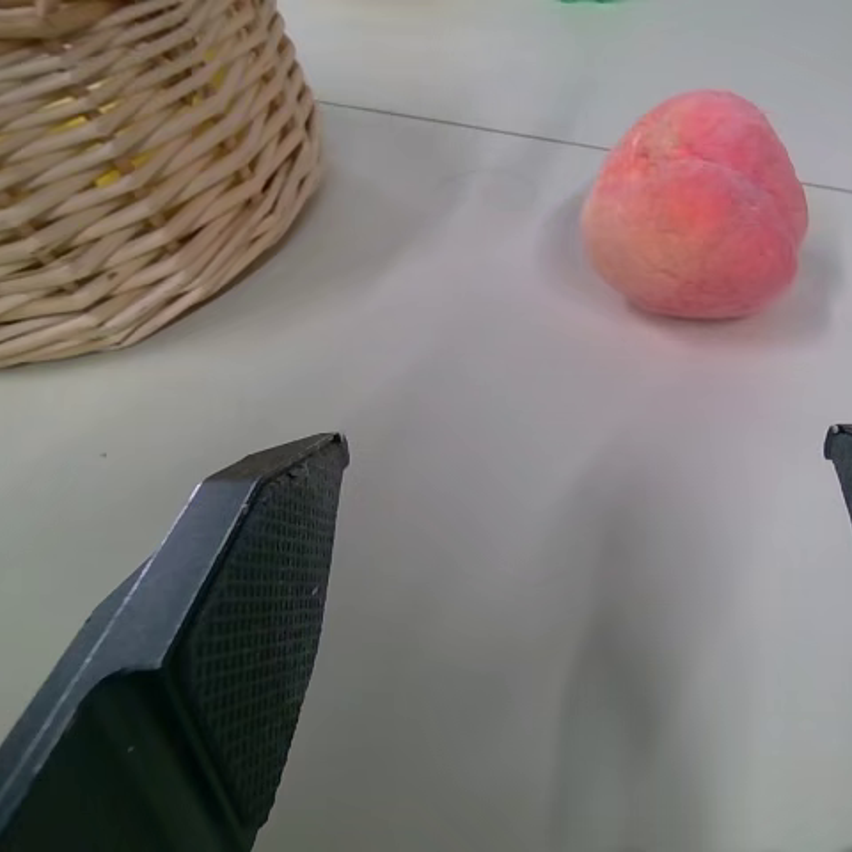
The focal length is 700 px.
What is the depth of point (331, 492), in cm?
9.7
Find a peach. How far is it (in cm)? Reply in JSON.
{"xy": [696, 212], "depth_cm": 19.1}
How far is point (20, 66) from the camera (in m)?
0.170
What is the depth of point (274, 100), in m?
0.240
